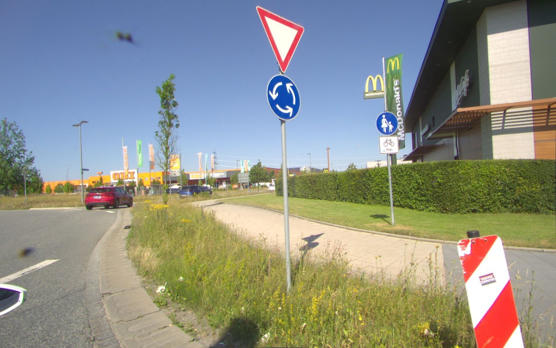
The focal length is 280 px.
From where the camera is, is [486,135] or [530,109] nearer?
[530,109]

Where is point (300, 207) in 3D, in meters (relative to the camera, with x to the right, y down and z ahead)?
(0.99, 1.23, 12.98)

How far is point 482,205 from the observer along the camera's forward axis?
890 cm

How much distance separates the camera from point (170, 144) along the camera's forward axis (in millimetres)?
13611

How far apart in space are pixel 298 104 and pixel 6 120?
51074 millimetres

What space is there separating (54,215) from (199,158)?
5747 cm

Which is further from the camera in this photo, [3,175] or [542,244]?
[3,175]

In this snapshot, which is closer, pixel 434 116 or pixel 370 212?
pixel 370 212

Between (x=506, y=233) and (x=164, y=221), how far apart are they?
27.9 feet

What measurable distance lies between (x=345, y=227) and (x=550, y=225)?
4.85 meters

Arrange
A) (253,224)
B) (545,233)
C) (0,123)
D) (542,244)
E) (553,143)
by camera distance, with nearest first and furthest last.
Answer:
(542,244) < (545,233) < (253,224) < (553,143) < (0,123)

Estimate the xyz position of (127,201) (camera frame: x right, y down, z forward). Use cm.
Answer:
(-1084, 157, 2038)

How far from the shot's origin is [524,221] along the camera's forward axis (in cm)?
750

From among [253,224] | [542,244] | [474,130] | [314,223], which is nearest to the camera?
[542,244]

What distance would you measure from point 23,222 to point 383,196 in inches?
585

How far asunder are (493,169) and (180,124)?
12639 millimetres

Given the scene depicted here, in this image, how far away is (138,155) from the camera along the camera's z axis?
48662 mm

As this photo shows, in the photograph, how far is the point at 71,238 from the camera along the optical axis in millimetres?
7564

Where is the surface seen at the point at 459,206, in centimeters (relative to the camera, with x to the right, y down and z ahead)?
(584, 84, 918)

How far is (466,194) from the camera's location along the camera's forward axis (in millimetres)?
9067

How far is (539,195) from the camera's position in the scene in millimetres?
8287

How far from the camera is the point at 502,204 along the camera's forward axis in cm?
871

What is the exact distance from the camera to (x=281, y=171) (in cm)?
5650
